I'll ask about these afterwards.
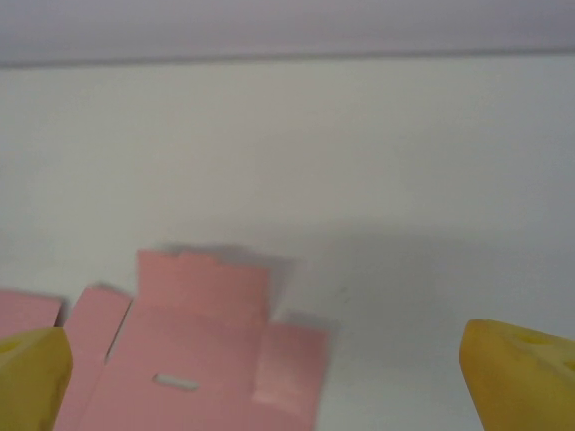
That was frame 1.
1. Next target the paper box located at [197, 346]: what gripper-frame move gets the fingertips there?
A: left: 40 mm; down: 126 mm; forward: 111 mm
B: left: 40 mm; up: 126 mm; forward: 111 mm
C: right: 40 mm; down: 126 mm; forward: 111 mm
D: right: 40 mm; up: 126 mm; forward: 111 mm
A
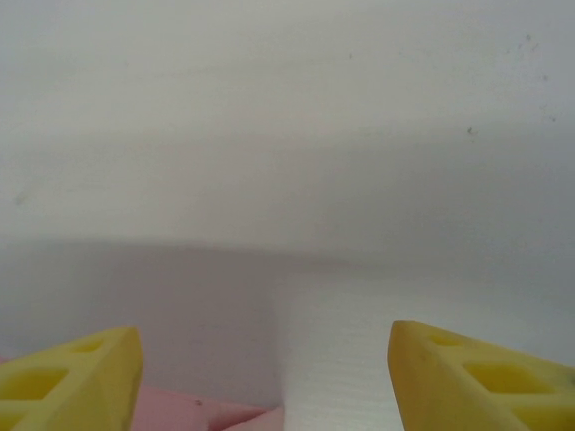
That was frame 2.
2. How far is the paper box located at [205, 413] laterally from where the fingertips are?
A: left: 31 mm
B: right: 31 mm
A
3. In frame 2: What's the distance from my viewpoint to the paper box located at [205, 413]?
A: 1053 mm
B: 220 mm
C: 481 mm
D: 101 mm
B
